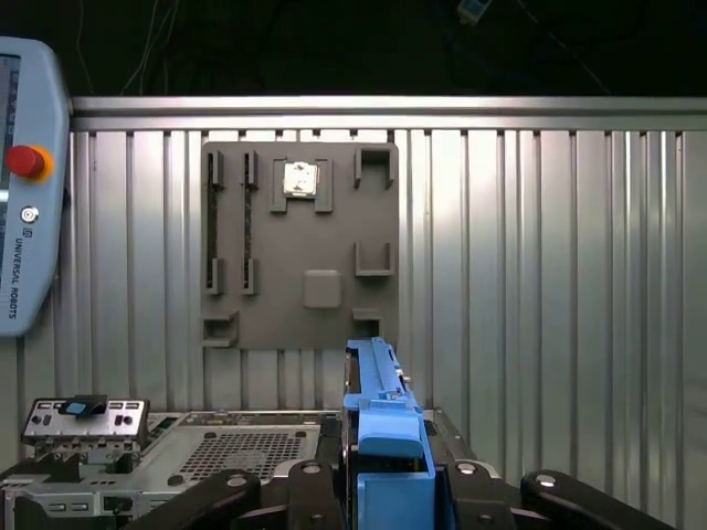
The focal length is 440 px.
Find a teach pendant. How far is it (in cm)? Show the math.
Pixel: (28, 187)
Edge pixels: (34, 40), (34, 318)
Span in the image = 318 − 40 = 278 px
Actual span ≈ 27.5 cm
Depth = focal length × actual span ÷ span in the image = 440 × 27.5 ÷ 278 = 43.5 cm
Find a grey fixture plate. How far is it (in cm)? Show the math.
Pixel: (297, 243)
Edge pixels: (299, 141), (299, 349)
Span in the image = 349 − 141 = 208 px
Actual span ≈ 21.9 cm
Depth = focal length × actual span ÷ span in the image = 440 × 21.9 ÷ 208 = 46.3 cm
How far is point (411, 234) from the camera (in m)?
0.47
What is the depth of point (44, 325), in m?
0.46
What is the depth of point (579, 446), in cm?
47.7
